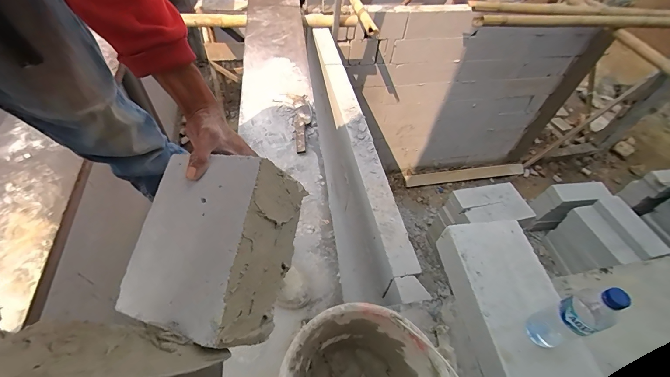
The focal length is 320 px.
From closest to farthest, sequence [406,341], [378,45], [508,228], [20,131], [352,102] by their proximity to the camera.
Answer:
[406,341] < [508,228] < [20,131] < [352,102] < [378,45]

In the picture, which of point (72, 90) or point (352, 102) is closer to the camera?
point (72, 90)

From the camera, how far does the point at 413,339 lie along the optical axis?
0.561 m

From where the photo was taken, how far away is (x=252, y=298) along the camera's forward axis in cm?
33.7

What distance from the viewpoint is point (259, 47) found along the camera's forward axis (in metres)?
1.508

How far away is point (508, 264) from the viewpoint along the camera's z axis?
73.2 centimetres

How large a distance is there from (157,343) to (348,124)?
120.1 centimetres

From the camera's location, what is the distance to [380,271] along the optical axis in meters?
1.068

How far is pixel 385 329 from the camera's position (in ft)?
1.976

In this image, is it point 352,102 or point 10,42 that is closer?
point 10,42

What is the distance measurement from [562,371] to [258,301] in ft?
1.955

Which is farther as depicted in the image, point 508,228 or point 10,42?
point 508,228

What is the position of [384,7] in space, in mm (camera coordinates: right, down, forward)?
(335, -1236, 2148)

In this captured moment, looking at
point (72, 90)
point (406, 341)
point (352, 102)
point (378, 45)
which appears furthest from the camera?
point (378, 45)

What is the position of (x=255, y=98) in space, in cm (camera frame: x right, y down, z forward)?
(-32.7, -37.2, 130.0)

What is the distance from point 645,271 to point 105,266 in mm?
2304

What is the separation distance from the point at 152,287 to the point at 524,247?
781 millimetres

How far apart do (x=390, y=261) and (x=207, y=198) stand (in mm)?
749

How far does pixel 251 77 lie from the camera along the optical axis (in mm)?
1370

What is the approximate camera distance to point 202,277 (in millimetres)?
324

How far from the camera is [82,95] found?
0.433 metres

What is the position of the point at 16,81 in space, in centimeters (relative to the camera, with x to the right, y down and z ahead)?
(-38.3, -12.9, 37.9)

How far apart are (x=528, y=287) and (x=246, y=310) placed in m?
0.646
